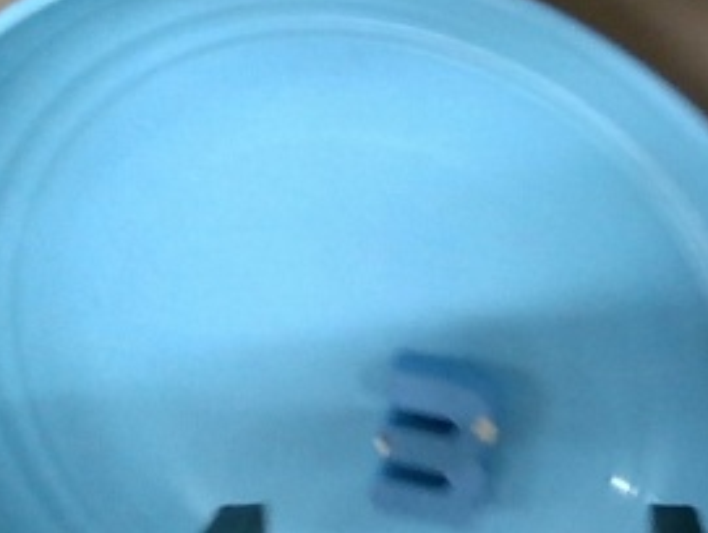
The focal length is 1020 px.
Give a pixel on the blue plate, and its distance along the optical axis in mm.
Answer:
(150, 189), 207 mm

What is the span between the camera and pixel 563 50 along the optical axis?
15.6cm

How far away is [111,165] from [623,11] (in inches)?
4.06

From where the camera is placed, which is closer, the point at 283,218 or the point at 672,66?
the point at 672,66

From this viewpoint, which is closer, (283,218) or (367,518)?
(283,218)

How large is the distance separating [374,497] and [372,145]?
77mm

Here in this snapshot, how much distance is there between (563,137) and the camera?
0.173 meters

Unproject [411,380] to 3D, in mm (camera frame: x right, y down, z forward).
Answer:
(12, 22, 203)

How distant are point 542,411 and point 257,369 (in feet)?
0.197

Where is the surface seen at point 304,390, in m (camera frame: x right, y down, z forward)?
(-0.009, 0.025, 0.218)

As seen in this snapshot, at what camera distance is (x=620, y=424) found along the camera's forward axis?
0.649 feet

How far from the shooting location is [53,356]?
230mm

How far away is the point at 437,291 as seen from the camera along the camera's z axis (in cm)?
19.8

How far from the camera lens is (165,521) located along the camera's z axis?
0.799 feet

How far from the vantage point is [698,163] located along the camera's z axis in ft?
0.513

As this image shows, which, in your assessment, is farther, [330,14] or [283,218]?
[283,218]

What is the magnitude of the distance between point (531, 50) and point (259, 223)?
0.222 feet

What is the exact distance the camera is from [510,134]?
0.581ft
